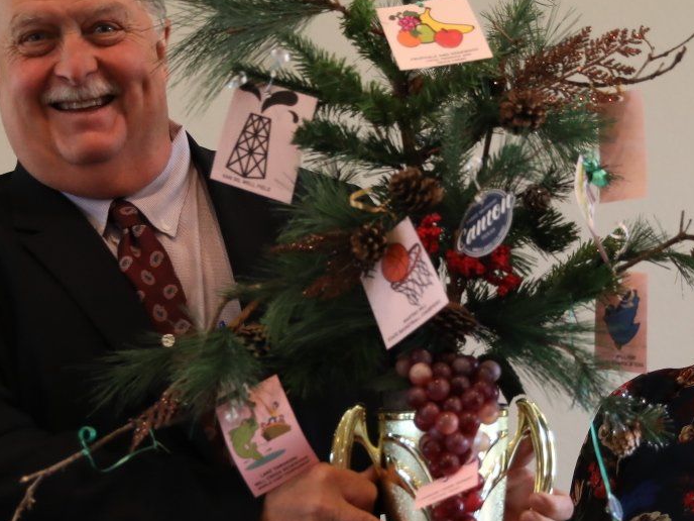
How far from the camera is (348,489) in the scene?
1.38 m

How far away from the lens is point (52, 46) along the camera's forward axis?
158cm

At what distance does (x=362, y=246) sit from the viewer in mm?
1331

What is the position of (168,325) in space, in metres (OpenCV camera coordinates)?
(-0.18, 0.06, 1.56)

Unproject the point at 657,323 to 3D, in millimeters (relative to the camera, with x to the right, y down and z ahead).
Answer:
(539, 109, 2704)

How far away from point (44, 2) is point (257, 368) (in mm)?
465

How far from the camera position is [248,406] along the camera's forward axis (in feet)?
4.47

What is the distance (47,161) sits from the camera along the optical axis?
63.1 inches

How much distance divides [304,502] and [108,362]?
243 millimetres

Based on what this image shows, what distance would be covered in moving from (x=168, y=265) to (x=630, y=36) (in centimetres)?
51

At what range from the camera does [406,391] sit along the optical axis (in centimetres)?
140

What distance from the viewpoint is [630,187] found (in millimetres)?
1462

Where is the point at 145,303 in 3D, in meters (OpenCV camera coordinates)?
(-0.20, 0.04, 1.56)

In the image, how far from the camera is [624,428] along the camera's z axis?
1.65 metres

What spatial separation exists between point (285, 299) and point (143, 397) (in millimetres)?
178

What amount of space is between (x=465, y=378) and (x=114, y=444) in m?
0.33

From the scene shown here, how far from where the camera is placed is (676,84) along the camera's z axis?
9.06 ft

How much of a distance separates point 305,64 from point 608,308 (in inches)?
14.1
